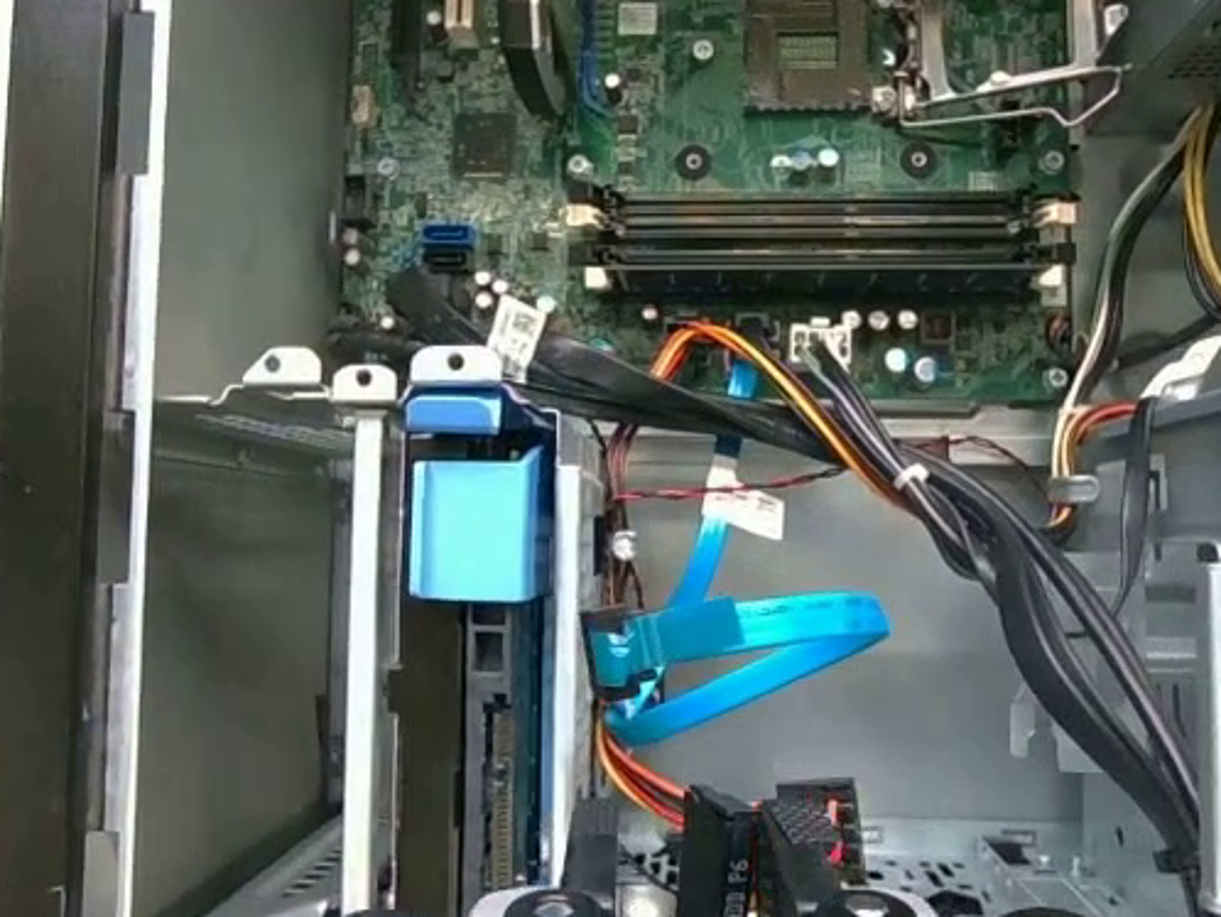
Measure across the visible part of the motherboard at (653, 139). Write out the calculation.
True span ≈ 24.3 cm
Opposite edges: (349, 139), (1070, 139)
Span in pixels = 1070 − 349 = 721 px
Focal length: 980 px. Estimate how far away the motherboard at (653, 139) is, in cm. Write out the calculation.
Distance = focal length × true span ÷ span in pixels = 980 × 24.3 ÷ 721 = 33.0 cm
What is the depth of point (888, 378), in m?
0.319
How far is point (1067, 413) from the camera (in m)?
0.301
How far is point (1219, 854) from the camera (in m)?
0.167
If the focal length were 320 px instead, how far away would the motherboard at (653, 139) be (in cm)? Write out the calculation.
Distance = focal length × true span ÷ span in pixels = 320 × 24.3 ÷ 721 = 10.8 cm
